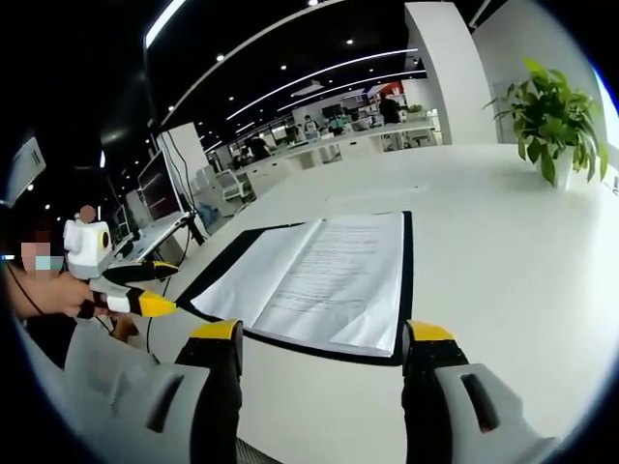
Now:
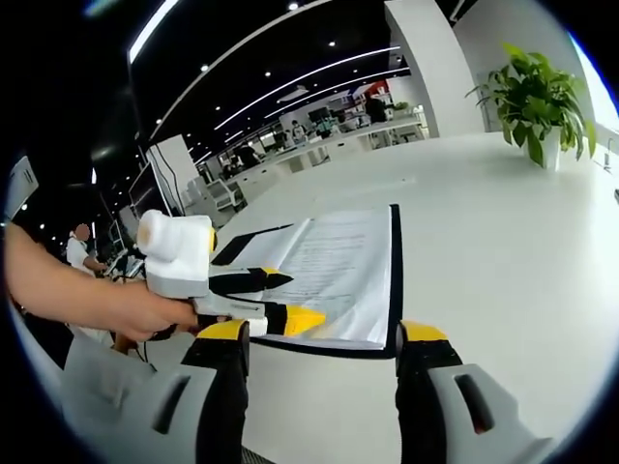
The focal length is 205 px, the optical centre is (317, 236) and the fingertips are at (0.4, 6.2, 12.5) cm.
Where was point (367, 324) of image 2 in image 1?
[377, 332]
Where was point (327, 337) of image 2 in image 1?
[336, 342]
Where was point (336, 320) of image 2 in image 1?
[346, 325]
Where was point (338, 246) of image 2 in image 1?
[350, 249]
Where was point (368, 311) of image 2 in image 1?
[379, 318]
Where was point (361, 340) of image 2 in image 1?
[370, 347]
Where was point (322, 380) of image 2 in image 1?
[327, 381]
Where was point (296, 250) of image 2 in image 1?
[307, 251]
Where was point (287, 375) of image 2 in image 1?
[292, 375]
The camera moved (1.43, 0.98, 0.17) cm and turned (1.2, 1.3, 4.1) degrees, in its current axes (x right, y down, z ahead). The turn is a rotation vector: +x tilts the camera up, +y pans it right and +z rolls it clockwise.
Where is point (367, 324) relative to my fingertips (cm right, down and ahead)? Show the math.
In image 1: (377, 332)
Lens distortion: too large to triangulate
Depth by eye ~ 18.7 cm
Right of the camera ~ 5.0 cm
Down from the camera ~ 8.9 cm
From the fingertips = (right, down, depth) - fingertips = (5.0, 8.9, 18.7) - (0.4, 6.2, 12.5) = (4.6, 2.7, 6.2) cm
Between the fingers? no
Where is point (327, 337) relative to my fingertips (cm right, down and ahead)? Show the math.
In image 1: (336, 342)
Lens distortion: too large to triangulate
Depth by eye ~ 19.3 cm
Right of the camera ~ 1.0 cm
Down from the camera ~ 10.5 cm
From the fingertips = (right, down, depth) - fingertips = (1.0, 10.5, 19.3) - (0.4, 6.2, 12.5) = (0.6, 4.3, 6.8) cm
Between the fingers? no
